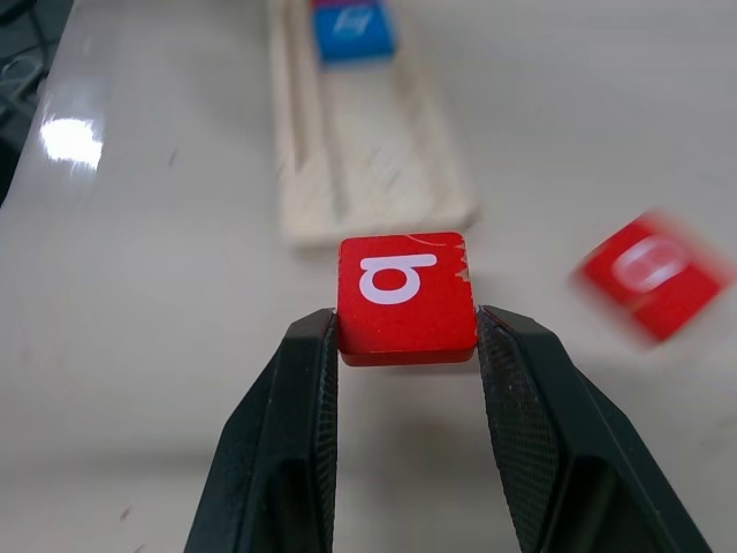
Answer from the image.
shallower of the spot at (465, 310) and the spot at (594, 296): spot at (465, 310)
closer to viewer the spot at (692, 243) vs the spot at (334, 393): spot at (334, 393)
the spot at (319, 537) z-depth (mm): 66
